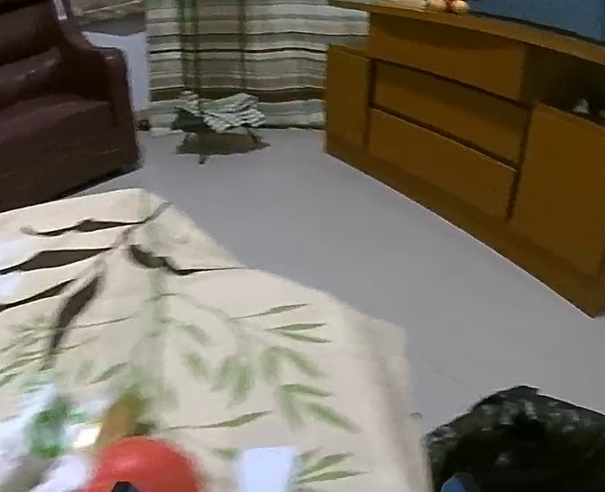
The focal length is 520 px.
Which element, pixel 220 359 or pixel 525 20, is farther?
pixel 525 20

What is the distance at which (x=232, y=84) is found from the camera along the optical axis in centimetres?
233.7

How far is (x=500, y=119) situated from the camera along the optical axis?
1.382 meters

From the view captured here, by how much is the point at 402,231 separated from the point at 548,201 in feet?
1.618

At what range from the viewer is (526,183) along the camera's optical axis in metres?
1.364

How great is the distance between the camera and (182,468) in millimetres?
151

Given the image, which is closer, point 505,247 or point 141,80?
point 505,247

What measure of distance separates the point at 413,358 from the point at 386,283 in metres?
0.303

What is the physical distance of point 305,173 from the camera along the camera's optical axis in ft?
6.767

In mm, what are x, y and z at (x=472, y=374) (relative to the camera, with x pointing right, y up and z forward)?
(379, -273, 1080)

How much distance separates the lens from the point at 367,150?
1.979 metres

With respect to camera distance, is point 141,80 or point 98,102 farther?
point 141,80

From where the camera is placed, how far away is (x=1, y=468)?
15.9 cm

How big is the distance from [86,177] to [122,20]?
973mm

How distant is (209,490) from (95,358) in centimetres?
10.4

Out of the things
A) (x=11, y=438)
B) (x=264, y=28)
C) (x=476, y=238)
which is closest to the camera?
(x=11, y=438)

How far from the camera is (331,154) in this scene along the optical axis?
7.299 feet

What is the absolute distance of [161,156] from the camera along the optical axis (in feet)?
7.512

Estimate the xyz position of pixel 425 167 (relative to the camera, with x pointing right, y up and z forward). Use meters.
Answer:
(0.412, 0.274, 1.720)

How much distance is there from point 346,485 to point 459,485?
0.297 ft

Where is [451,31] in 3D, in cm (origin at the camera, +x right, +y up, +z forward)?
(43.1, 65.2, 140.6)

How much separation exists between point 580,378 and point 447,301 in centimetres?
40.3

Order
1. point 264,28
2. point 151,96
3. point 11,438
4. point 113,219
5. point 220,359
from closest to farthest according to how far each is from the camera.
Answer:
1. point 11,438
2. point 220,359
3. point 113,219
4. point 264,28
5. point 151,96
